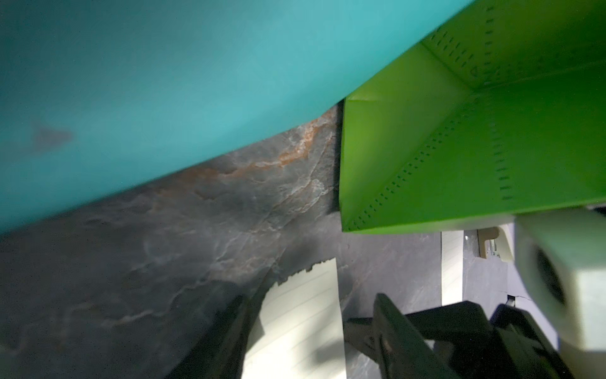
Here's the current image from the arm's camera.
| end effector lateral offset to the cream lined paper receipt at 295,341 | Left: 0.2 inches. |
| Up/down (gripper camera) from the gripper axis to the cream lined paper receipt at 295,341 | Down. |
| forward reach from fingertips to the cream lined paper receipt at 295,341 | 0.2 inches. |
